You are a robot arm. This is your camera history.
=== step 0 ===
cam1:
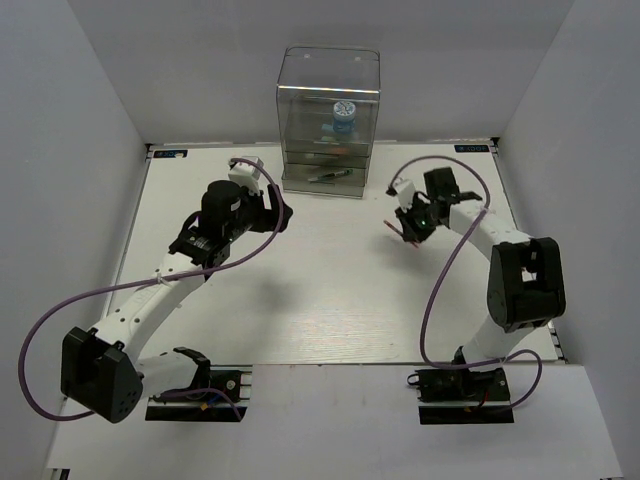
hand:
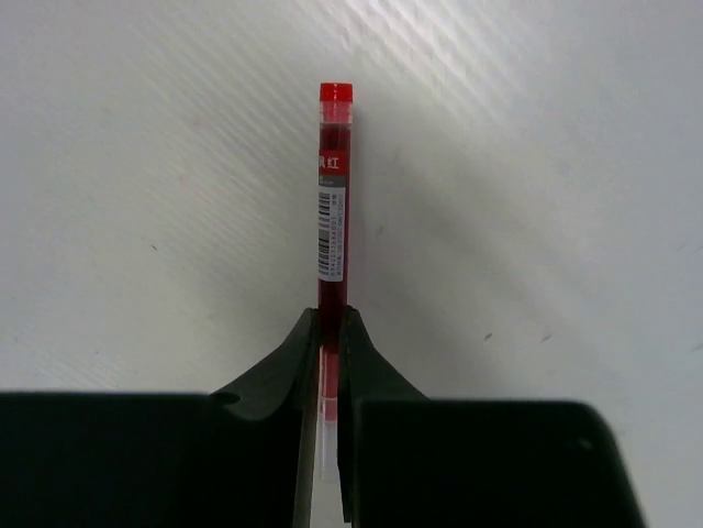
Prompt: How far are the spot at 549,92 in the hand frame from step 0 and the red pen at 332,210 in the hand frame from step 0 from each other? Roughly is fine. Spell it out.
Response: nine centimetres

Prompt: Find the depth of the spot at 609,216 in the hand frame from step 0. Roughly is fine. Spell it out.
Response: sixteen centimetres

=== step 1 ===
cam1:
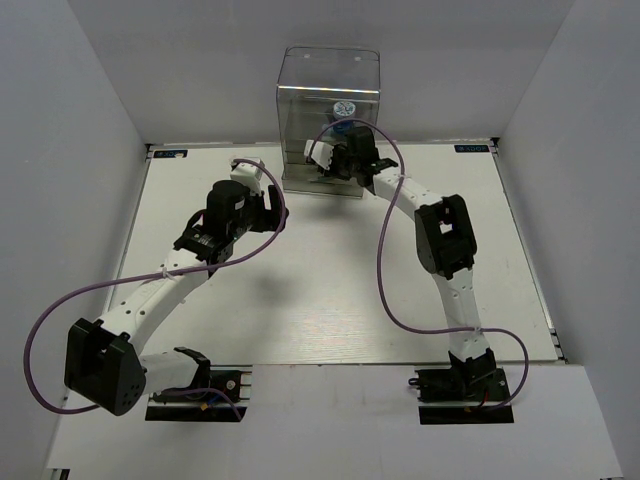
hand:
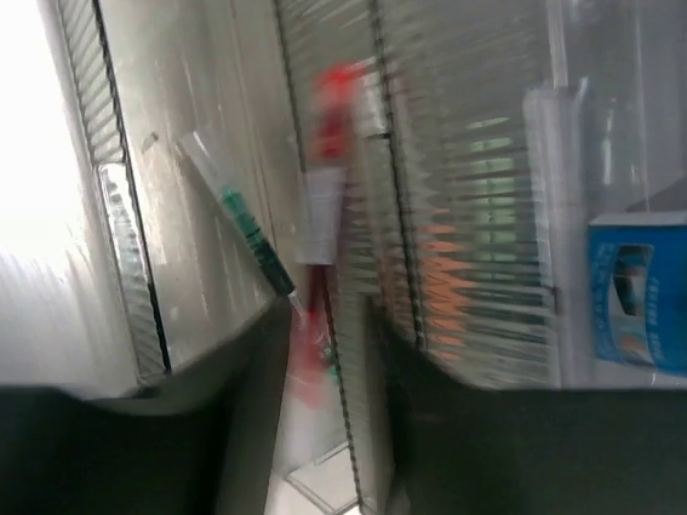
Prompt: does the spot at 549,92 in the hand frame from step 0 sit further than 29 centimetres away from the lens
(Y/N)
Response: N

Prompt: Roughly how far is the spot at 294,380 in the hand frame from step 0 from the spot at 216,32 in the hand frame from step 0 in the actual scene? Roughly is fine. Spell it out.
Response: twelve centimetres

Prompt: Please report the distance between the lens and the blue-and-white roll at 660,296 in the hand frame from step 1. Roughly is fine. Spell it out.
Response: seventeen centimetres

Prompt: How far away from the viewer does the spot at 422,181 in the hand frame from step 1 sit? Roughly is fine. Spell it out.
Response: thirteen centimetres

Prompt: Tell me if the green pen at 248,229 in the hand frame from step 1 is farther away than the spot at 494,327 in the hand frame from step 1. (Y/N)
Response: Y

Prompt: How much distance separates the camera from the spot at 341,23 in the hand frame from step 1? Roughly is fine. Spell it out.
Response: fourteen centimetres

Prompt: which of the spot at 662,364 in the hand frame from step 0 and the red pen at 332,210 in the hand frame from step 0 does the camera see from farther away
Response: the spot at 662,364 in the hand frame from step 0

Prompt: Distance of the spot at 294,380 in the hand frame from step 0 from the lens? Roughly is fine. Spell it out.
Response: nine centimetres

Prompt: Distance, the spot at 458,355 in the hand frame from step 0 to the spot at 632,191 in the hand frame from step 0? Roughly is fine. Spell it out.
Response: nine centimetres

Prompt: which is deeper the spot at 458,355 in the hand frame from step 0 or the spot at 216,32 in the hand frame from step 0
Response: the spot at 458,355 in the hand frame from step 0

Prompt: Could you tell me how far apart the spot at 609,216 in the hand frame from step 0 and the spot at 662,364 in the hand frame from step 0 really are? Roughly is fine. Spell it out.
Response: seven centimetres

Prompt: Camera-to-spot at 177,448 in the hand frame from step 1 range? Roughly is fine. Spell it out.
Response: six centimetres

